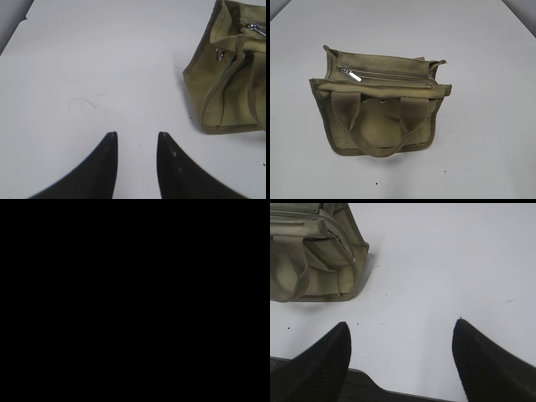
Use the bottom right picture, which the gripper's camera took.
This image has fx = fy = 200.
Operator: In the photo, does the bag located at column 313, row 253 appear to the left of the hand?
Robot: yes
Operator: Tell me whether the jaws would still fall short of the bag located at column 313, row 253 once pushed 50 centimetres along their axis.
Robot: no
